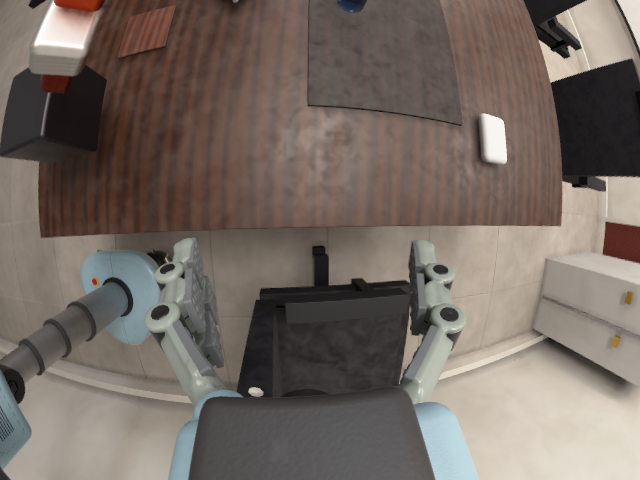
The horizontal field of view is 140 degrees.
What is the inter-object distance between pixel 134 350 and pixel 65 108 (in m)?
1.555

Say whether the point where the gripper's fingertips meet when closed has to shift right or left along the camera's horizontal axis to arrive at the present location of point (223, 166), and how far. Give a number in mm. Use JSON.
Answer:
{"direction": "left", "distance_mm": 184}

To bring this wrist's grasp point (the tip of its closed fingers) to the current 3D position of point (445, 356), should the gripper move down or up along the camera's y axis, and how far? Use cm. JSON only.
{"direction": "down", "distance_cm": 2.9}

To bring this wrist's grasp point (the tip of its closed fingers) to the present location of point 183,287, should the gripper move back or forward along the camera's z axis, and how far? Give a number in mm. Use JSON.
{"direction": "back", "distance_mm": 52}

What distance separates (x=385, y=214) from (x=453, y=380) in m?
1.623

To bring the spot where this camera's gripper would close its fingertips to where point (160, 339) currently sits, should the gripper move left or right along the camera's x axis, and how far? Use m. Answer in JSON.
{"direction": "left", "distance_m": 0.050}

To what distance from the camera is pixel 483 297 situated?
5.116ft

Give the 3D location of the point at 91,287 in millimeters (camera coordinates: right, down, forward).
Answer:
(-1125, 234, 925)

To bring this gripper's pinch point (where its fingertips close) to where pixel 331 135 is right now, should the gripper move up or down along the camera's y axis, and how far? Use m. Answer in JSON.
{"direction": "up", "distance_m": 0.225}

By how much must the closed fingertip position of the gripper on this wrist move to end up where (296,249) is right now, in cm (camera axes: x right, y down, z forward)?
(-11.2, 3.5, 117.0)

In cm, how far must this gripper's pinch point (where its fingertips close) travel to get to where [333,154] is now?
40.9

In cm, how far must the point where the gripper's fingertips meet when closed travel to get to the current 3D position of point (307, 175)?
38.9

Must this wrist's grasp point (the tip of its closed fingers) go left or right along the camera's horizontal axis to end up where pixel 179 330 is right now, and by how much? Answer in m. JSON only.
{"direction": "left", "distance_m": 0.039}

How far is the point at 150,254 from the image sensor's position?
1072 millimetres

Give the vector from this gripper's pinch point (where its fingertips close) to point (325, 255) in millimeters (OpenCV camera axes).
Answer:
(33, 60, 1087)

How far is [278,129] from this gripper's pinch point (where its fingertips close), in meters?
0.419

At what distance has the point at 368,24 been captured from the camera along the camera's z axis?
1.524 ft

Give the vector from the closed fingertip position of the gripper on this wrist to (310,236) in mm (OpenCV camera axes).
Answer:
(-41, -30, 1172)

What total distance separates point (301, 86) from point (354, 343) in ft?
2.569

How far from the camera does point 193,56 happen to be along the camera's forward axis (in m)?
0.429
